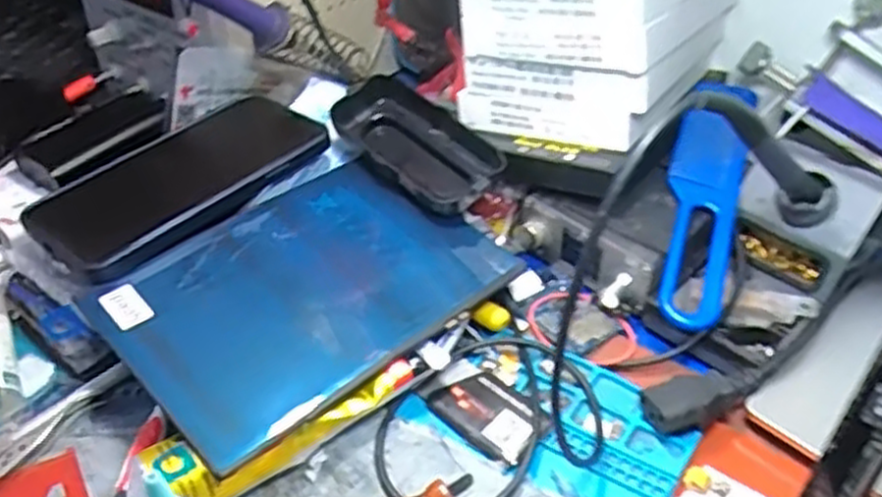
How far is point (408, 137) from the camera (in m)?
0.441
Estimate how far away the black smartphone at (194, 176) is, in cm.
44.1
